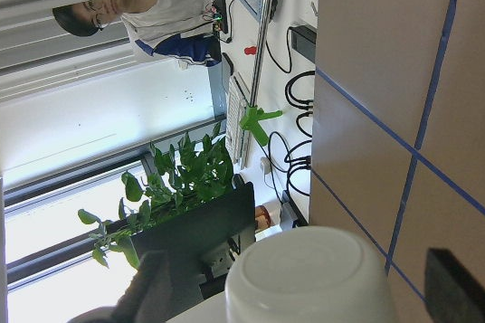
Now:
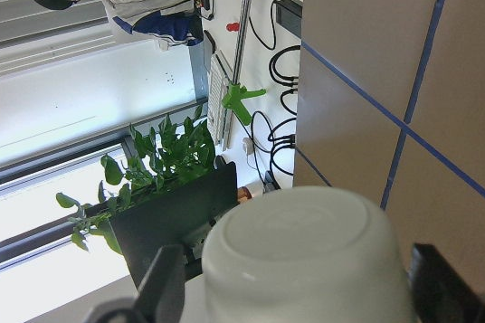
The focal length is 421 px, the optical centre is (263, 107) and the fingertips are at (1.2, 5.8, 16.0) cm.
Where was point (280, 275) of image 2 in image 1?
[287, 308]
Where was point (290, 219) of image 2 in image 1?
[296, 258]
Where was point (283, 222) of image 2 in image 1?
[291, 260]
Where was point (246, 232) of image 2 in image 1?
[261, 268]
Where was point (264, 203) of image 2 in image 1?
[277, 240]
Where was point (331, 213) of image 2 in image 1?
[331, 252]
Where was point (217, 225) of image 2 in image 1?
[237, 259]
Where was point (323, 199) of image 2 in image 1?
[326, 239]
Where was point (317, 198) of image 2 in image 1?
[321, 238]
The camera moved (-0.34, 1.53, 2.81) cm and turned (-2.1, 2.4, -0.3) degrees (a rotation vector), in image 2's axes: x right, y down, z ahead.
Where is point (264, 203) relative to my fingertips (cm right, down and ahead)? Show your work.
Same point in image 1: (277, 240)
Lens distortion: small
Corrected for the turn = (277, 240) rotated by (2.1, -2.4, 0.3) degrees = (259, 223)
Shift in y = 223 - 203 = 20 px
Pixels from centre = 223 - 107 = 116 px
Depth = (focal length * move down - pixels from centre * move ahead) / shift = (421 * 1.53 - 116 * 2.81) / 20 = (644.13 - 325.96) / 20 = 318.17 / 20 = 15.9 cm
Right of the camera = (x - centre x) * depth / focal length = (264 - 263) * 15.9 / 421 = 0.0 cm
Down from the camera = (y - centre y) * depth / focal length = (203 - 107) * 15.9 / 421 = 3.6 cm
Offset = (right, down, depth) - fingertips = (0.0, 3.6, 15.9) - (1.2, 5.8, 16.0) = (-1.2, -2.2, -0.1) cm
Between the fingers? no
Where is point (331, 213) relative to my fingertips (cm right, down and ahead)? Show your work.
Same point in image 1: (331, 252)
Lens distortion: small
Corrected for the turn = (331, 252) rotated by (2.1, -2.4, 0.3) degrees = (312, 234)
Shift in y = 234 - 213 = 21 px
Pixels from centre = 234 - 107 = 127 px
Depth = (focal length * move down - pixels from centre * move ahead) / shift = (421 * 1.53 - 127 * 2.81) / 21 = (644.13 - 356.87) / 21 = 287.26 / 21 = 13.7 cm
Right of the camera = (x - centre x) * depth / focal length = (331 - 263) * 13.7 / 421 = 2.2 cm
Down from the camera = (y - centre y) * depth / focal length = (213 - 107) * 13.7 / 421 = 3.4 cm
Offset = (right, down, depth) - fingertips = (2.2, 3.4, 13.7) - (1.2, 5.8, 16.0) = (1.0, -2.4, -2.3) cm
Between the fingers? no
